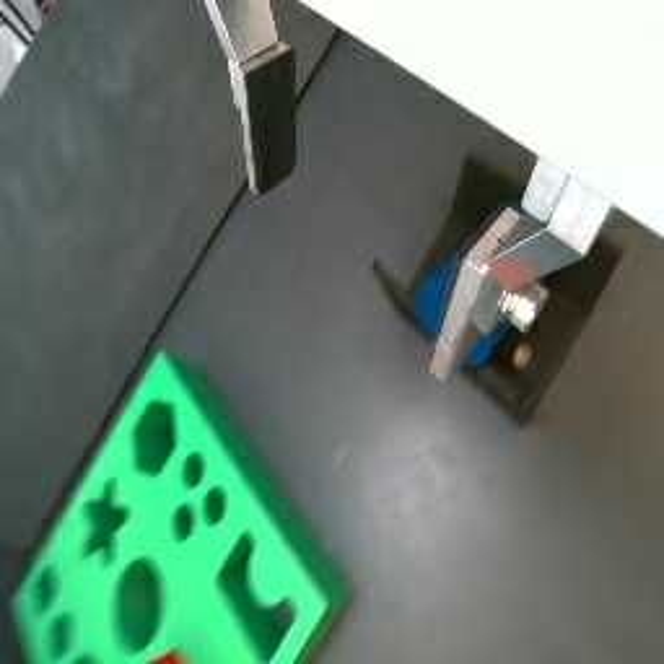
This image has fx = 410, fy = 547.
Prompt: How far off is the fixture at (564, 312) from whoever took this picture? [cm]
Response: 29 cm from the camera.

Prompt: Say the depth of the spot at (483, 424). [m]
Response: Looks like 0.30 m.

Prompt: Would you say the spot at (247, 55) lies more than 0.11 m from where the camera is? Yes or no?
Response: Yes.

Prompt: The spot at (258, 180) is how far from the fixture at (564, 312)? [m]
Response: It's about 0.24 m.

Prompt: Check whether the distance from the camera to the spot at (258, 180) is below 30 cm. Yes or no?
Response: Yes.

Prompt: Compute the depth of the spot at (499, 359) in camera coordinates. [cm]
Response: Depth: 30 cm.

